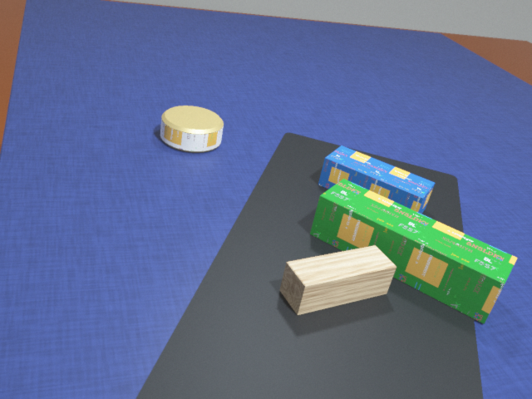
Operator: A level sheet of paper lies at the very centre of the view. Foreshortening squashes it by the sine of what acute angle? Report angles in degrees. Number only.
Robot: 31
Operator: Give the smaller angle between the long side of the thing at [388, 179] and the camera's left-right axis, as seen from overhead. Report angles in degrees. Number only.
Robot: 31
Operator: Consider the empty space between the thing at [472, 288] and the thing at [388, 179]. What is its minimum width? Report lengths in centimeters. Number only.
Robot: 5.4
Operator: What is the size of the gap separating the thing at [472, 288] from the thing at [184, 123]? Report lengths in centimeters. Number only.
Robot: 19.8
